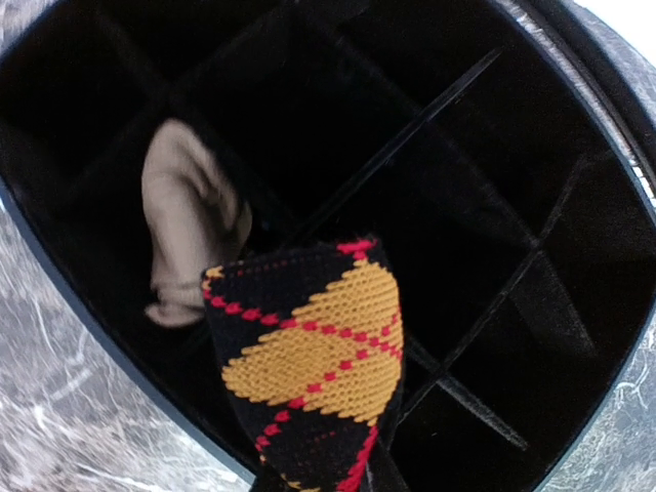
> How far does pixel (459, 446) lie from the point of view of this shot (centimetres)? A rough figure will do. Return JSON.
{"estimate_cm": 18}
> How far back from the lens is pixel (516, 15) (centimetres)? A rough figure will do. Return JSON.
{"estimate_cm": 14}
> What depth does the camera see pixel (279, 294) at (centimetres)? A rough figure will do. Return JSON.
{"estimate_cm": 6}
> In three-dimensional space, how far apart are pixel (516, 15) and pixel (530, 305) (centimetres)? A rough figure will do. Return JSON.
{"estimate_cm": 16}
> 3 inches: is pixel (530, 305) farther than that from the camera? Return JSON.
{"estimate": true}
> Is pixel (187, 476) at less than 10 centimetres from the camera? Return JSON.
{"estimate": false}
